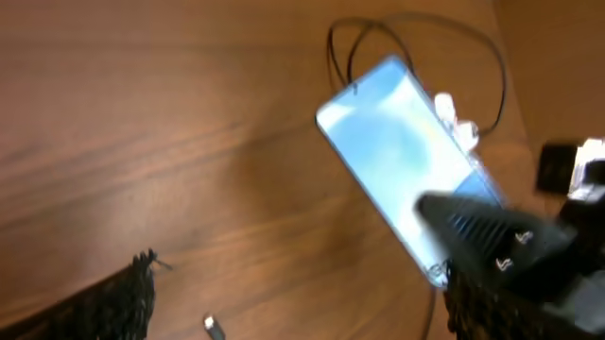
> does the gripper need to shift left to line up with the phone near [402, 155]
no
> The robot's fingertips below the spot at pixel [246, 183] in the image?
yes
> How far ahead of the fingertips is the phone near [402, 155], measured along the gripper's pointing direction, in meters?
0.129
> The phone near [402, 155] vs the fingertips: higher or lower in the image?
higher
